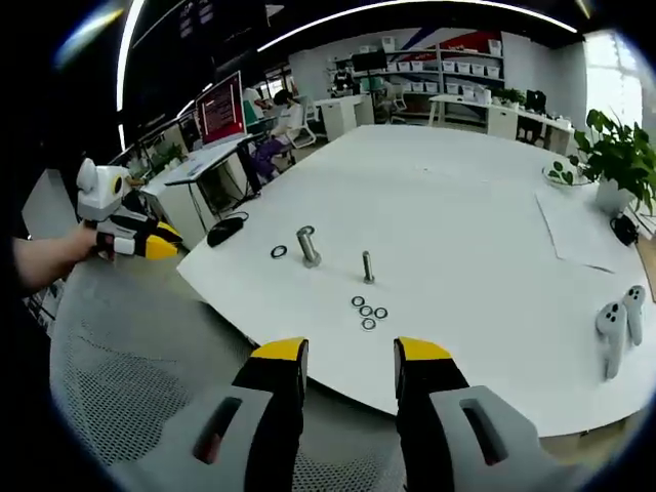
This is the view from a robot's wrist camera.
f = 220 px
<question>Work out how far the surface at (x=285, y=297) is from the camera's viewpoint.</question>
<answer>329 millimetres.</answer>
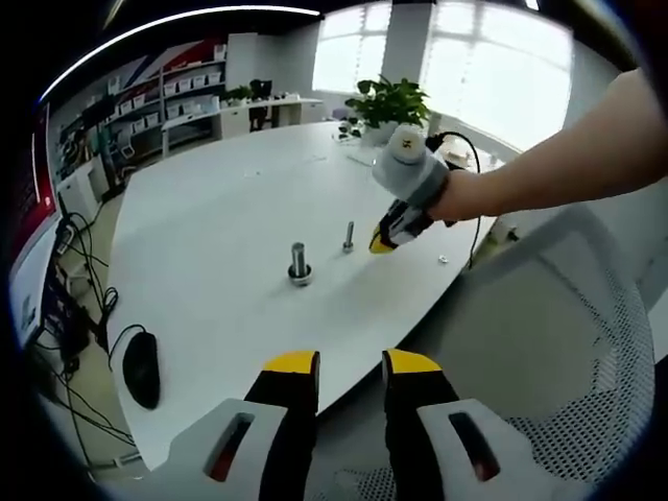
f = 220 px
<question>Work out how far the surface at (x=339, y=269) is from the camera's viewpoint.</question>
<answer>361 millimetres.</answer>
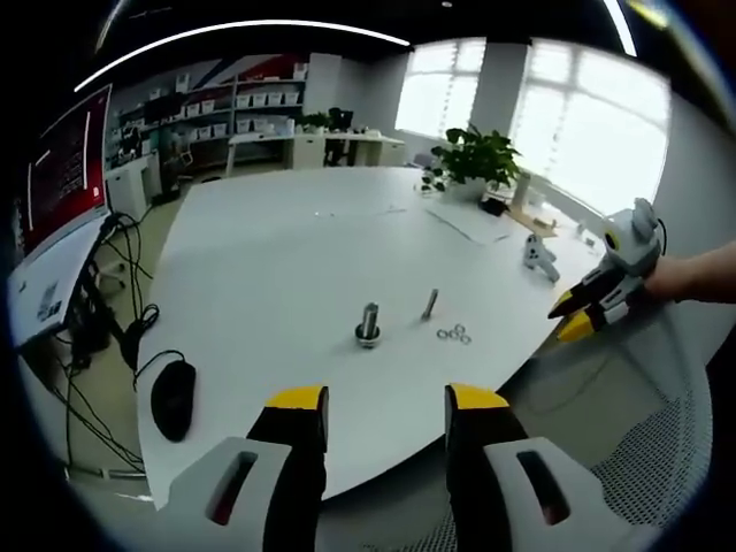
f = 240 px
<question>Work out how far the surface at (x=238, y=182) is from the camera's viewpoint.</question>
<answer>833 millimetres.</answer>
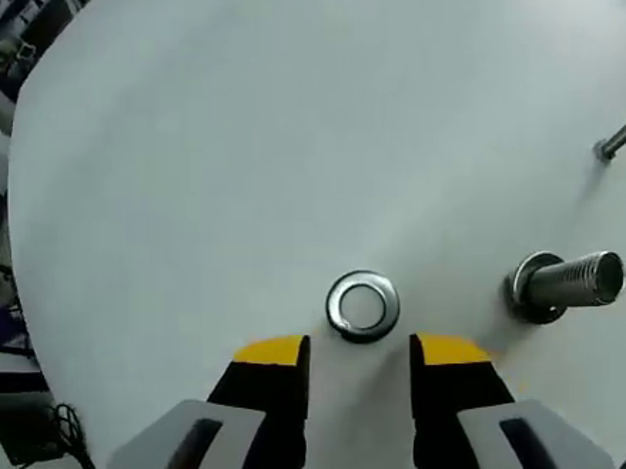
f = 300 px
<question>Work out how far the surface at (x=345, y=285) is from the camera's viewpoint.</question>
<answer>149 millimetres.</answer>
